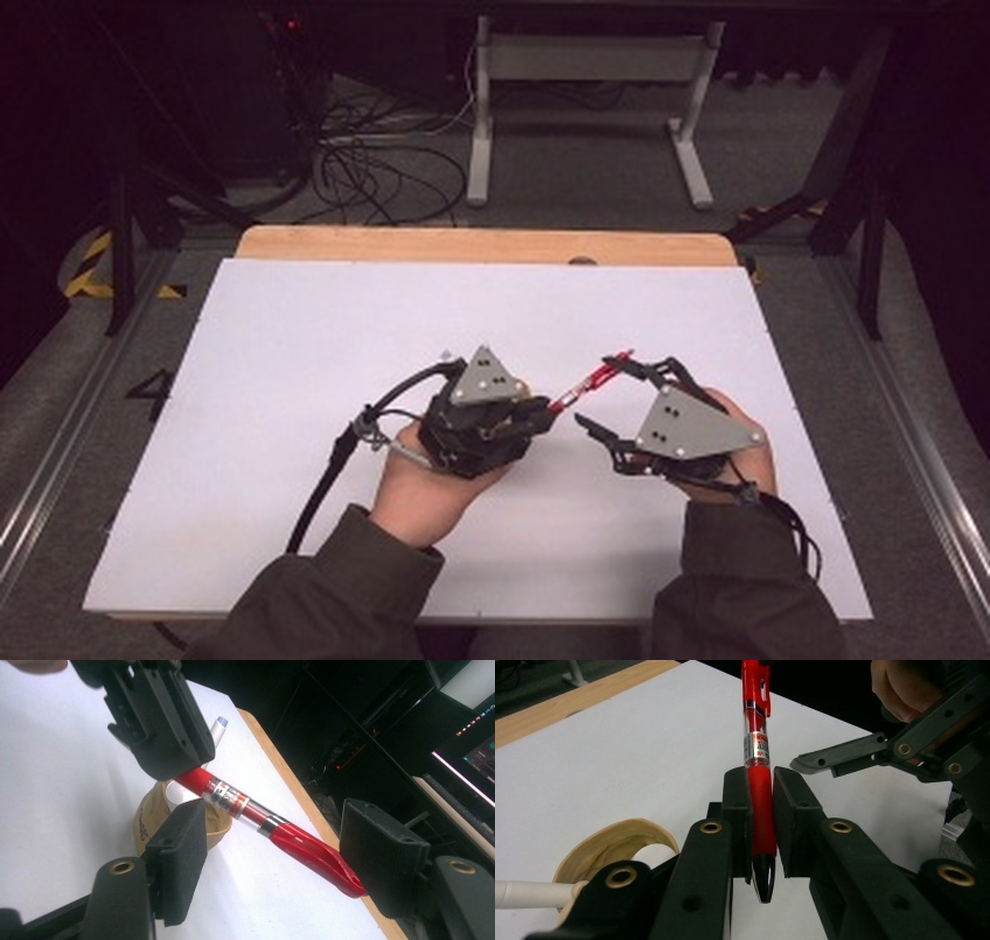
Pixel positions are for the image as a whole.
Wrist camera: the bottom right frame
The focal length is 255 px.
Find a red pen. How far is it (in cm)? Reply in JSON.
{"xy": [759, 783], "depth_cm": 10.4}
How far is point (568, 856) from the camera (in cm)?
15.9
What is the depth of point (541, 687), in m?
1.54
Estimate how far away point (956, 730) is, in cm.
11.7
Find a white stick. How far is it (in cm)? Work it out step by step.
Pixel: (530, 892)
Edge pixels: (538, 882), (538, 907)
Size in the image = 907 - 882 = 25 px
True size ≈ 1.3 cm
Distance = focal length × true size / size in the image = 255 × 1.3 / 25 = 13.3 cm
